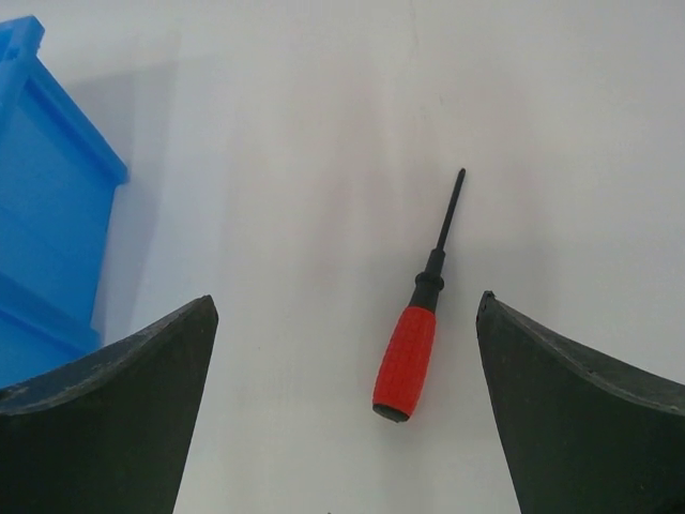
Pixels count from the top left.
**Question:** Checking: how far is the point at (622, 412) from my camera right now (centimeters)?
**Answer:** 7.0cm

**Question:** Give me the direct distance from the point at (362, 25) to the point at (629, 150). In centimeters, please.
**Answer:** 24.6cm

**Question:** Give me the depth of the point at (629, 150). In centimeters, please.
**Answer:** 29.3cm

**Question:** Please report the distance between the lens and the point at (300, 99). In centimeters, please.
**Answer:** 37.2cm

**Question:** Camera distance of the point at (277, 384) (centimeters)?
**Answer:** 25.3cm

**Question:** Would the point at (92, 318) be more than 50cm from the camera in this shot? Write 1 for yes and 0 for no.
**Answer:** 0

